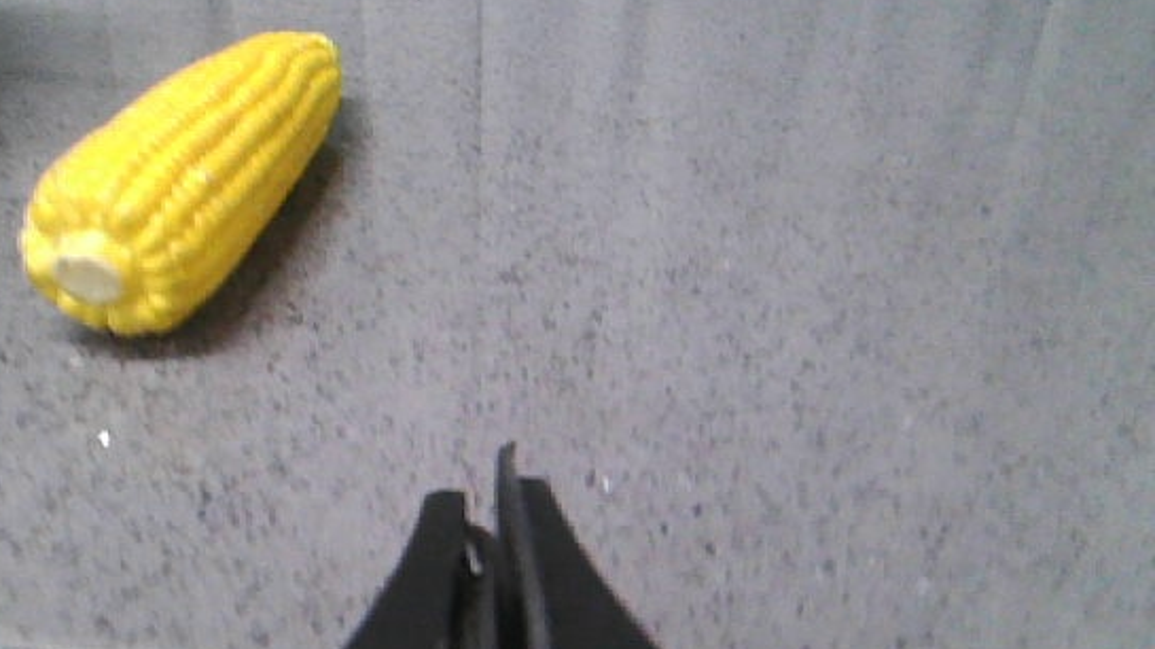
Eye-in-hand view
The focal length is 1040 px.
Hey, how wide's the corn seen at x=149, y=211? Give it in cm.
Approximately 5.0 cm.
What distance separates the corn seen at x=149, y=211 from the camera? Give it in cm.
About 25.4 cm.
